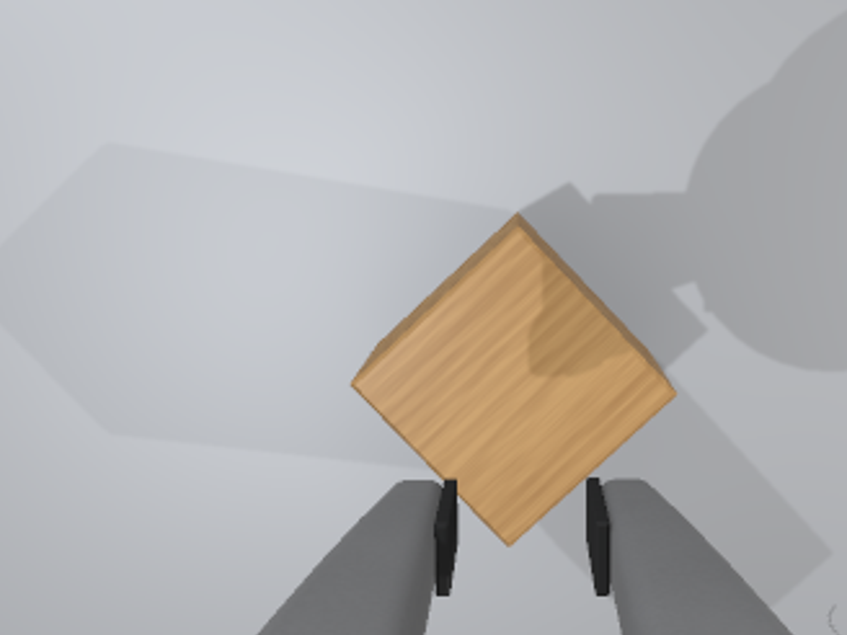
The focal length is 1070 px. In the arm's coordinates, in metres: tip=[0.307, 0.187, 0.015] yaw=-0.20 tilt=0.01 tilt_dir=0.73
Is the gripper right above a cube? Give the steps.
Cube: pixel (512, 380)
Spot straight below the gripper: (519, 393)
Offset right in the picture ~ -0.002 m
Offset up in the picture ~ 0.003 m
Picture right, in the arm's axes = (cos(yaw), sin(yaw)) = (cos(-0.20), sin(-0.20)) = (0.980, -0.199)
Picture up, in the arm's axes = (-sin(yaw), cos(yaw)) = (0.199, 0.980)
Move = offset right * picture right + offset up * picture up = -0.002 * (0.980, -0.199) + 0.003 * (0.199, 0.980) = (-0.001, 0.003) m
New position = tip + move = (0.307, 0.187) + (-0.001, 0.003) = (0.306, 0.190) m
Distance to move = sqrt((-0.001)**2 + 0.003**2) = 0.003 m
Lined up (within 0.02 m)? 0.003 < 0.02, so yes
